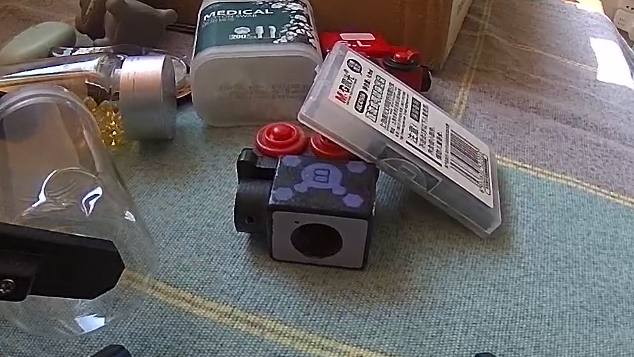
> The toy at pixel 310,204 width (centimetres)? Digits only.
4.8
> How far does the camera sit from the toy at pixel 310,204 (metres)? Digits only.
0.169
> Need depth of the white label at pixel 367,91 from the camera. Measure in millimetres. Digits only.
197
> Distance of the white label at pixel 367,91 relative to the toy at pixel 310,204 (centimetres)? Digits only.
5.9
